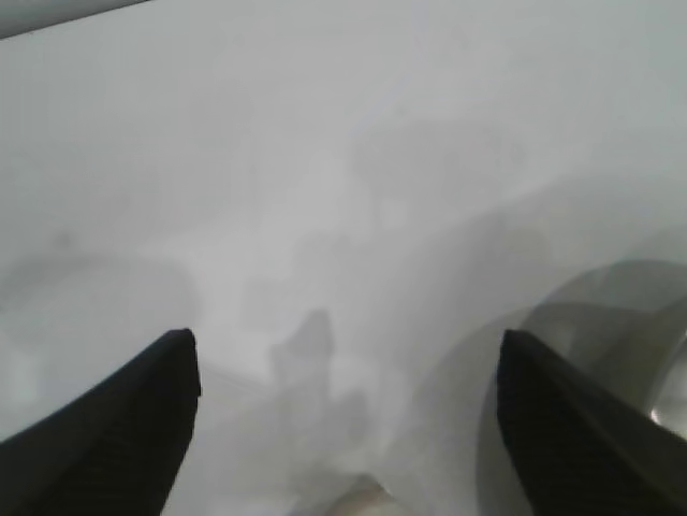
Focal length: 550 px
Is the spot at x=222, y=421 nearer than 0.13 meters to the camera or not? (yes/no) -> No.
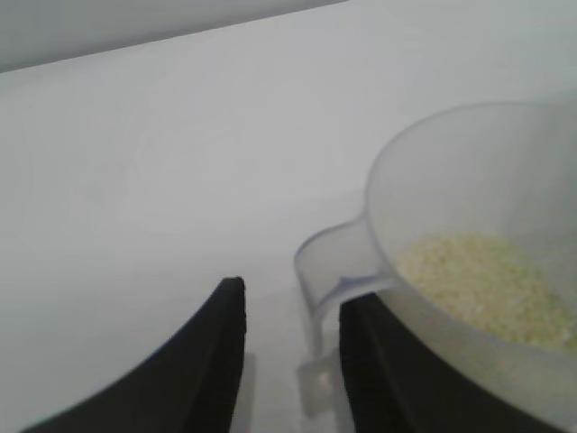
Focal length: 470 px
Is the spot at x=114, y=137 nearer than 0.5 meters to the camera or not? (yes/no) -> Yes.
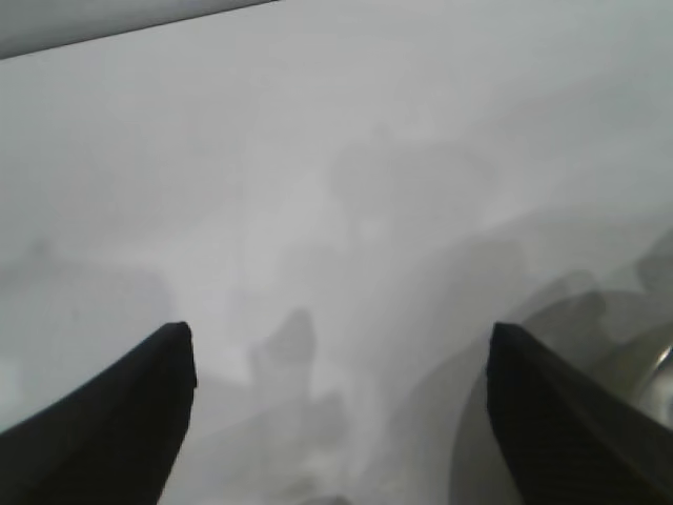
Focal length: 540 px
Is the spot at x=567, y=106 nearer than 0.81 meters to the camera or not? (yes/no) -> Yes.
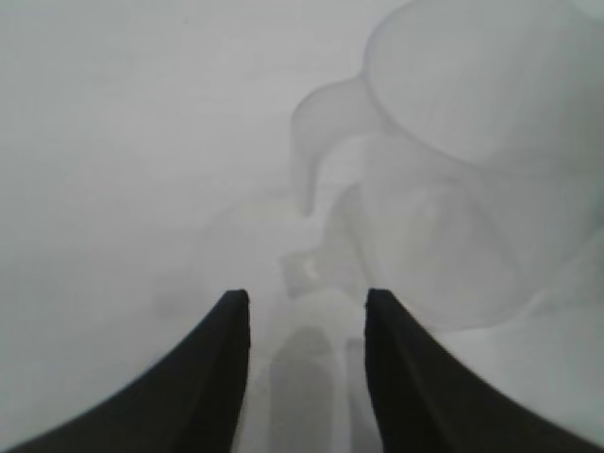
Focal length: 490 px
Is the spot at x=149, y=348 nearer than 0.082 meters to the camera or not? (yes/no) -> No.
